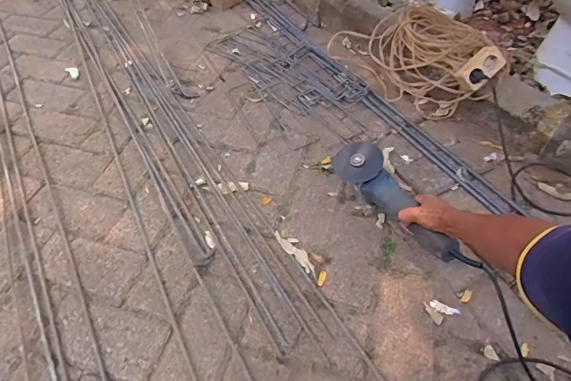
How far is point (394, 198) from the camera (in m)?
0.75
